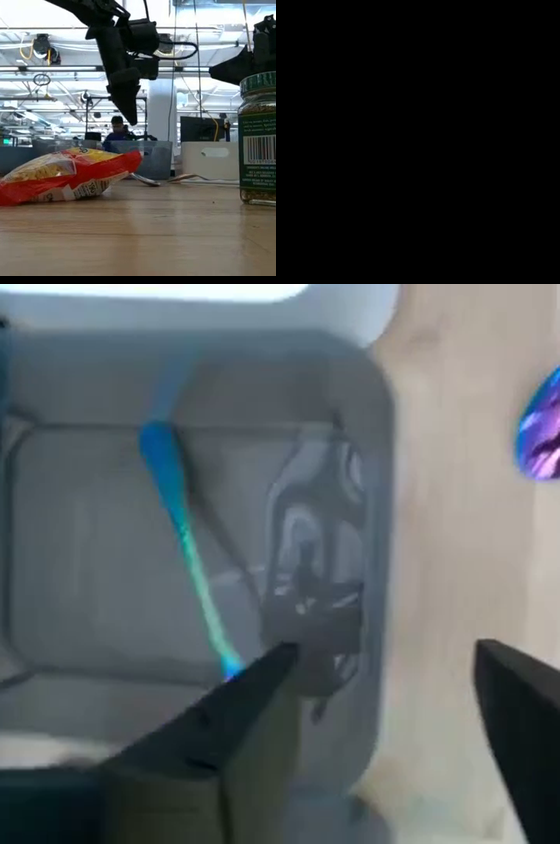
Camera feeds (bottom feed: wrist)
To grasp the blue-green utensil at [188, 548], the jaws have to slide left.
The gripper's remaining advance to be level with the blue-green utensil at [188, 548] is 5in.
